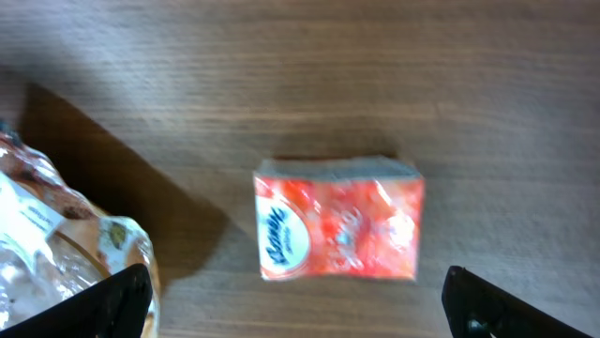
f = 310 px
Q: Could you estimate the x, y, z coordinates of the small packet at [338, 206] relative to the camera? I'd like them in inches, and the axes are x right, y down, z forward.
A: (0.7, 0.6, 5.0)
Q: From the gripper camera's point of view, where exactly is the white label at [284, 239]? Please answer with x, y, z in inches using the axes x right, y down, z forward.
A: (-0.2, 1.2, 5.3)
